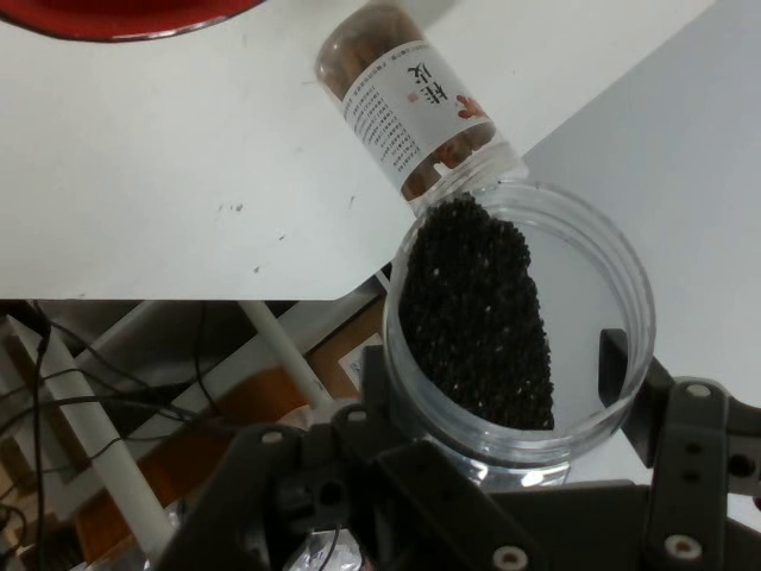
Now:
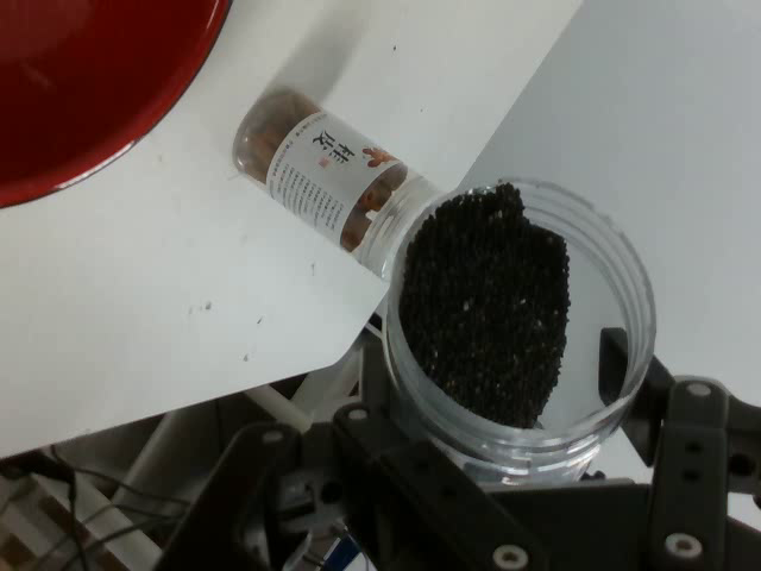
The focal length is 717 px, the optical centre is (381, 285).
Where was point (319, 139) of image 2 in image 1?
[414, 70]
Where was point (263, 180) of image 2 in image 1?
[341, 96]
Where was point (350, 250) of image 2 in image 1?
[408, 198]
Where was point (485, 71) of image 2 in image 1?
[588, 53]
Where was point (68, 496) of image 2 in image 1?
[38, 348]
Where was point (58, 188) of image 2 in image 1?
[141, 36]
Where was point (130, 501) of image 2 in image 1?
[92, 366]
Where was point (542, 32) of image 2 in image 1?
[656, 31]
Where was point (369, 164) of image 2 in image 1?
[459, 114]
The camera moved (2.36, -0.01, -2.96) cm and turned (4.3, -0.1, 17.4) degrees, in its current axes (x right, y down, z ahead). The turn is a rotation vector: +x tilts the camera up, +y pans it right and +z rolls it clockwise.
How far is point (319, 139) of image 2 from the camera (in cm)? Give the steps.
In image 1: (414, 70)
Lens distortion: small
Corrected for the turn = (414, 70) rotated by (-4.3, 0.1, -17.4) degrees = (358, 126)
Parallax in x = 358 − 319 = 39 px
Pixels from centre = 358 − 381 = -23 px
Depth = (focal length × move right − pixels from centre × move ahead) / parallax = (717 × 2.36 − (-23) × (-2.96)) / 39 = (1692.12 − 68.08) / 39 = 1624.04 / 39 = 41.6 cm
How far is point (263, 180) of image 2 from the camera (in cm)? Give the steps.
In image 1: (341, 96)
Lens distortion: small
Corrected for the turn = (341, 96) rotated by (-4.3, 0.1, -17.4) degrees = (297, 172)
Parallax in x = 297 − 263 = 34 px
Pixels from centre = 297 − 381 = -84 px
Depth = (focal length × move right − pixels from centre × move ahead) / parallax = (717 × 2.36 − (-84) × (-2.96)) / 34 = (1692.12 − 248.64) / 34 = 1443.48 / 34 = 42.5 cm
